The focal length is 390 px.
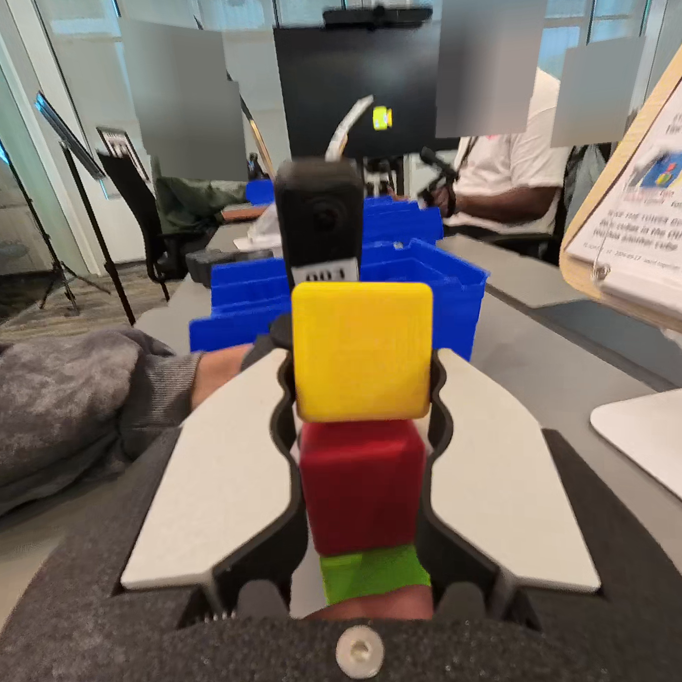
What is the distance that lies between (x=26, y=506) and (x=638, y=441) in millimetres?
474

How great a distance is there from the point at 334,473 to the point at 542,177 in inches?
51.00

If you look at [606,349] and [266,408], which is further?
[606,349]

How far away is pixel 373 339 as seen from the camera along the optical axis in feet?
0.382

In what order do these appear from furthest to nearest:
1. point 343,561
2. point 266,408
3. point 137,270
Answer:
1. point 137,270
2. point 343,561
3. point 266,408

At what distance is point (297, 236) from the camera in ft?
0.723

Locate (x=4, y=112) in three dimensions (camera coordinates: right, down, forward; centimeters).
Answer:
(-310.5, -207.1, 411.4)

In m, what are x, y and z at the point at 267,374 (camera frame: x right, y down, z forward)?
(-0.020, 0.011, 0.112)

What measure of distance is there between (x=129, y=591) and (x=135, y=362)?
27.8cm

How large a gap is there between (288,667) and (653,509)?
0.285 metres

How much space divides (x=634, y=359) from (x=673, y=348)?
5.4 cm

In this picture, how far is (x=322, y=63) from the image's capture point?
356.9cm

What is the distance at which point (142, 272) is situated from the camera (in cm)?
454.2

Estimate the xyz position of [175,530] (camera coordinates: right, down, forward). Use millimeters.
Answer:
(-29, 34, 67)

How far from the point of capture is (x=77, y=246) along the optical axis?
457.7cm

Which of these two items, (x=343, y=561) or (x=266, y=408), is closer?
(x=266, y=408)

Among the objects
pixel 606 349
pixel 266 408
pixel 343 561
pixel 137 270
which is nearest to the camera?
pixel 266 408

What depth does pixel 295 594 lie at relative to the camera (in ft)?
0.680

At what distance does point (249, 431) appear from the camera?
0.294 feet

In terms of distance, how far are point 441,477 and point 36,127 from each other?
17.750 feet

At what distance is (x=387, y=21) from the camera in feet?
11.258

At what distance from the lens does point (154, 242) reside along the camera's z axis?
91.20 inches
